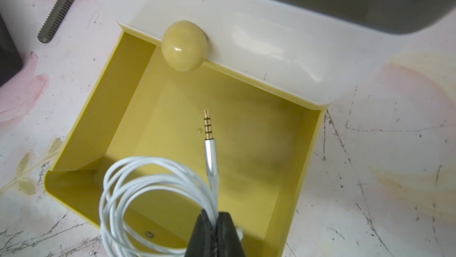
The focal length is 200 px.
Operator: width check, the yellowish knob vs 1.4 cm: is it wider
Return a boolean.
Robot: True
